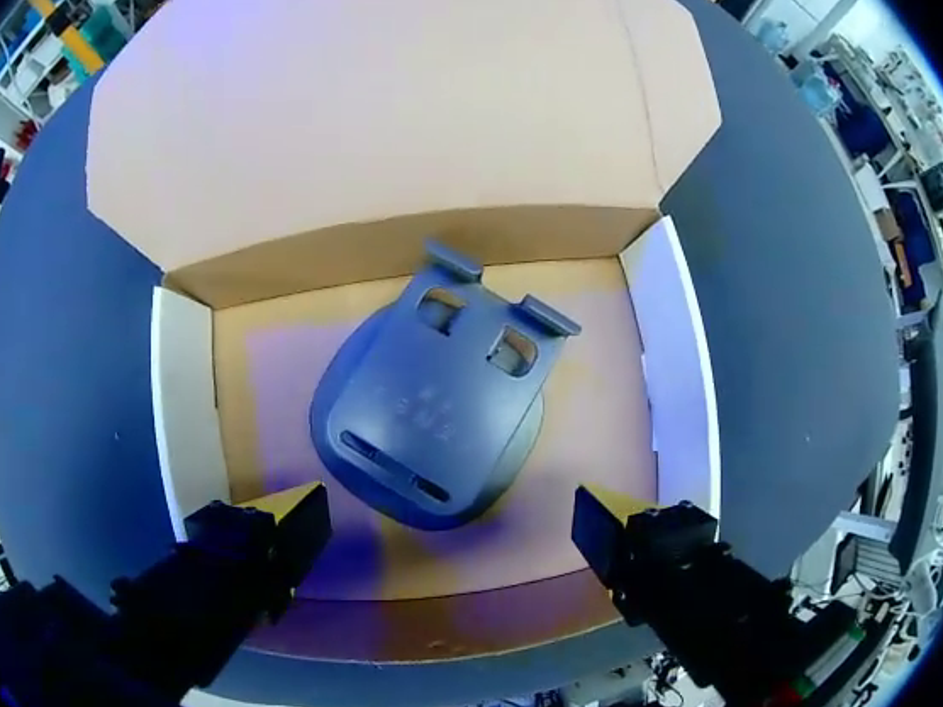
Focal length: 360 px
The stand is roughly 7.9 centimeters across.
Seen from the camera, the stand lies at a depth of 11.0 centimeters.
